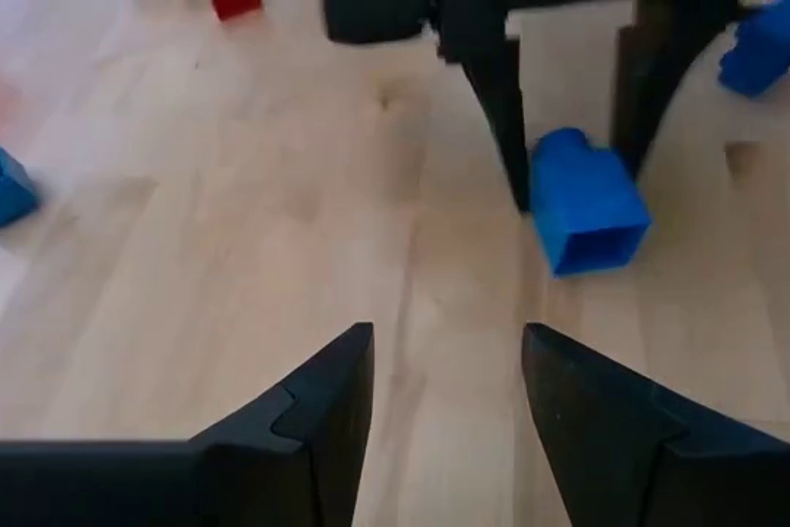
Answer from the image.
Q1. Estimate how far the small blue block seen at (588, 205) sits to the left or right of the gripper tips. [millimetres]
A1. right: 59 millimetres

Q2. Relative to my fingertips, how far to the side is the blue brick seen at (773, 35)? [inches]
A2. right: 6 inches

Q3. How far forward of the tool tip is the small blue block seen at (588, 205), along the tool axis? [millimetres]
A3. 77 millimetres

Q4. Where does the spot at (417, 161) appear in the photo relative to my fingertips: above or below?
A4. above

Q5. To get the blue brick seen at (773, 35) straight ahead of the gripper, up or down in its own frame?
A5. up

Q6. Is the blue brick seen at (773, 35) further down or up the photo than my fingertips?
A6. up

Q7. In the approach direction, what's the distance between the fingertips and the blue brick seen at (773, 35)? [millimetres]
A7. 143 millimetres

